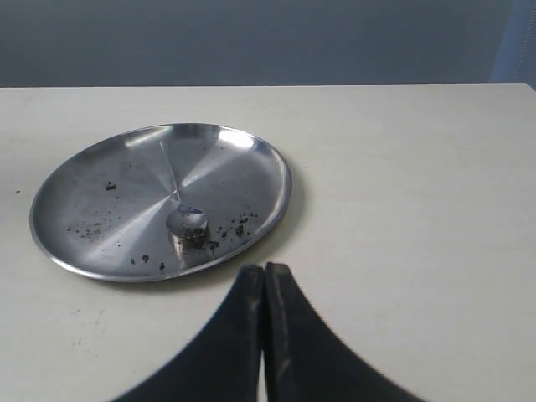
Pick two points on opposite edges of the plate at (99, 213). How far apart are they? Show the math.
True span ≈ 24.5 cm
Opposite edges: (33, 234), (289, 170)
Apparent span = √((289 − 33)² + (234 − 170)²) = 264 px
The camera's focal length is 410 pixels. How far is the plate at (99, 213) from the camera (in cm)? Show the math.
Depth = focal length × true span / apparent span = 410 × 24.5 / 264 = 38.0 cm
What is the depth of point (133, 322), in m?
0.309
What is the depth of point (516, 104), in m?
0.563
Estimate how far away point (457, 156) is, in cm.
46.9
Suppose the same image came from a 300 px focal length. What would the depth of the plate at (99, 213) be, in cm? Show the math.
Depth = focal length × true span / apparent span = 300 × 24.5 / 264 = 27.8 cm
